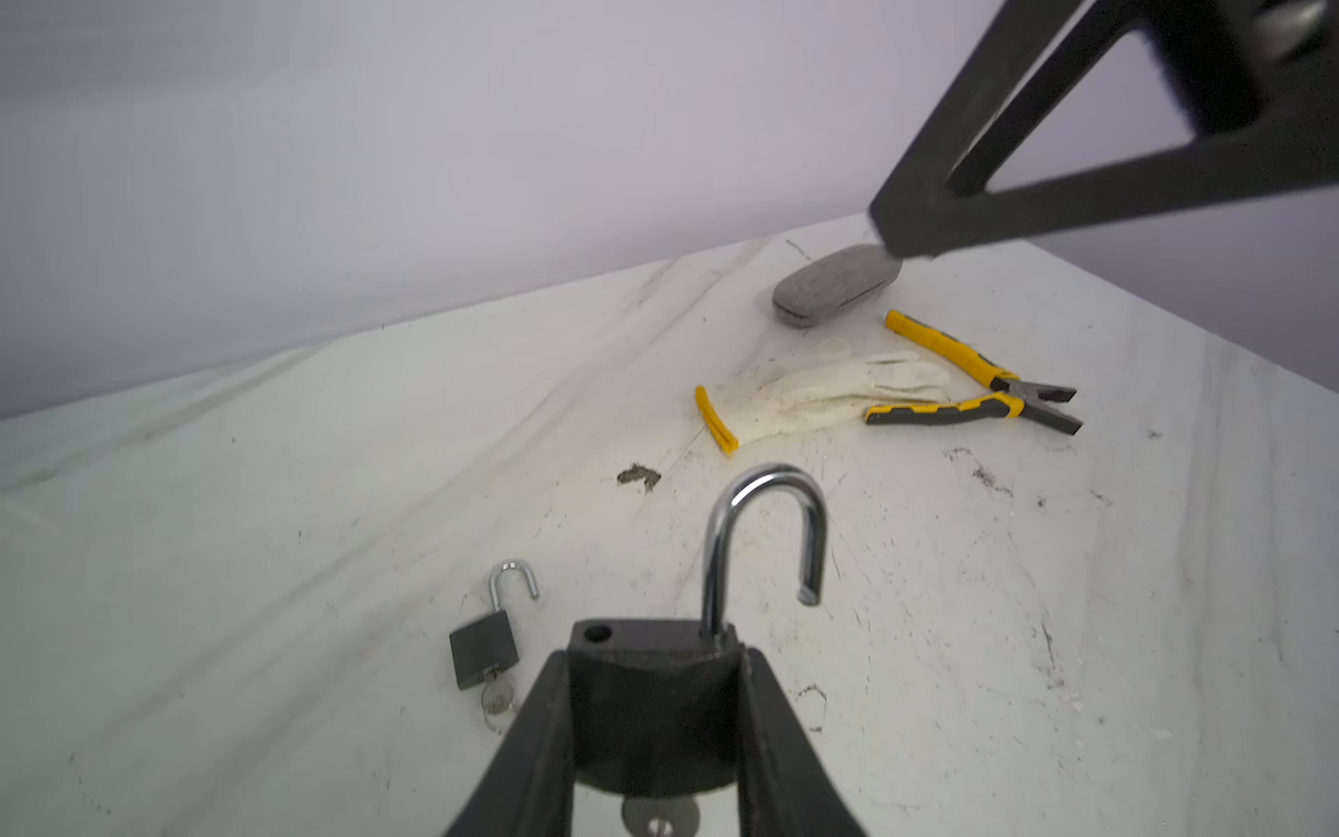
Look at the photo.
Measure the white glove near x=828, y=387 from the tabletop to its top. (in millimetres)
23 millimetres.
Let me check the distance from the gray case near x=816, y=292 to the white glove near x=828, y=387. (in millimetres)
114 millimetres.
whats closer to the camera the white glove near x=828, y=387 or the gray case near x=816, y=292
The white glove.
